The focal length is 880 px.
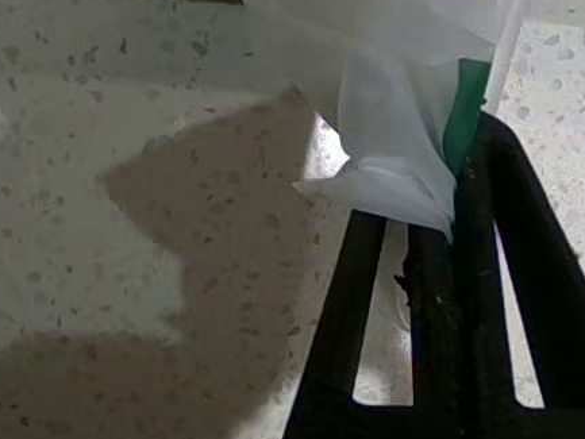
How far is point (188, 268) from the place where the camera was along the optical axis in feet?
0.83

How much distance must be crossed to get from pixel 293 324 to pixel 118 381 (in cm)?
5.2

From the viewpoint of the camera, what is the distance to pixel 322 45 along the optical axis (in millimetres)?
105

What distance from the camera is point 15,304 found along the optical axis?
0.831 ft

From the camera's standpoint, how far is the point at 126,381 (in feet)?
0.85

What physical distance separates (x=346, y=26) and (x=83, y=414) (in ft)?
0.61

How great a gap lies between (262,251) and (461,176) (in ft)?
0.48

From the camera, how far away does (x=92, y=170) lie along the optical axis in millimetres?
250

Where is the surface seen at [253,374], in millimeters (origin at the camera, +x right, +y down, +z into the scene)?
(-11, 45, 260)

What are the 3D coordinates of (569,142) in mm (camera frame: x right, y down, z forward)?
(83, -23, 256)

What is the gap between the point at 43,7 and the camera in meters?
0.24

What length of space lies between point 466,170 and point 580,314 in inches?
1.03

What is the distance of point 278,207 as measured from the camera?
254 mm

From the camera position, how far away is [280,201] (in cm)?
25.4

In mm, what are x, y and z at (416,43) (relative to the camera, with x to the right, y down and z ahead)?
(15, -21, 102)

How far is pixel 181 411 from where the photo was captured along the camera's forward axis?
0.853ft
